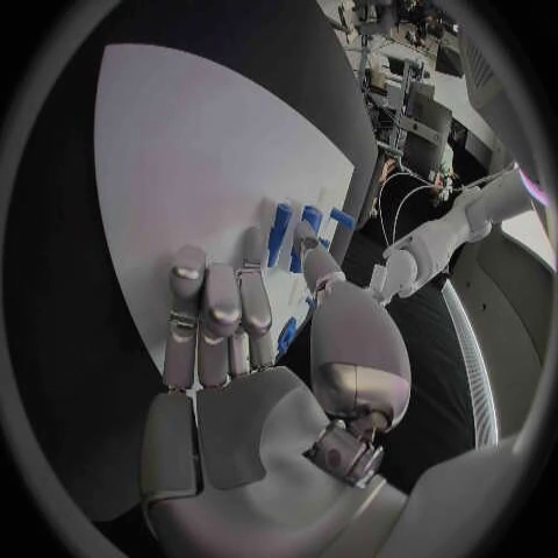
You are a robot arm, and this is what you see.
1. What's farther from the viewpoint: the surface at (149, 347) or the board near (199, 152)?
The surface at (149, 347).
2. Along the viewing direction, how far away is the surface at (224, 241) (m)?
Roughly 0.111 m.
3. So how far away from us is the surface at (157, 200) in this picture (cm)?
Roughly 6.3 cm.
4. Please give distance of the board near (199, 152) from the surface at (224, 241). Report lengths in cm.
Roughly 5.4 cm.
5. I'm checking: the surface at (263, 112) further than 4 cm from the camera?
Yep.
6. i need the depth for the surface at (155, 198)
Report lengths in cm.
Roughly 6.1 cm.
